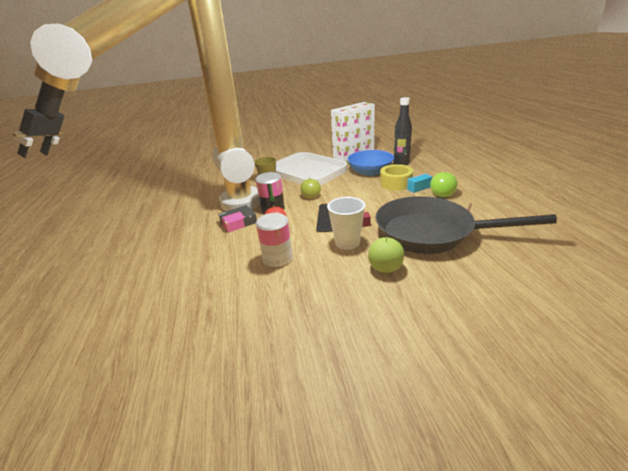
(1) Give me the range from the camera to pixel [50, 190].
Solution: The photo places pixel [50, 190] at a depth of 1.37 metres.
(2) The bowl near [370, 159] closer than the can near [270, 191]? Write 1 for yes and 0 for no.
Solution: 0
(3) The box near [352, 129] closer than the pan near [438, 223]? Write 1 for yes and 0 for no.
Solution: 0
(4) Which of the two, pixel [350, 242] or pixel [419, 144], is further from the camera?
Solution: From the camera's viewpoint, the farther of pixel [350, 242] and pixel [419, 144] is pixel [419, 144].
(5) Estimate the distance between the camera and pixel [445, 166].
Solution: Pixel [445, 166] is at a depth of 1.26 metres.
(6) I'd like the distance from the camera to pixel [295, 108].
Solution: Pixel [295, 108] has a depth from the camera of 2.23 metres.
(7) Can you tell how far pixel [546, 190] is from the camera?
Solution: The distance between the lens and pixel [546, 190] is 1.05 metres.
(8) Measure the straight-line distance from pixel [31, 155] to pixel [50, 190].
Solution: Going straight from pixel [31, 155] to pixel [50, 190] covers 0.64 metres.
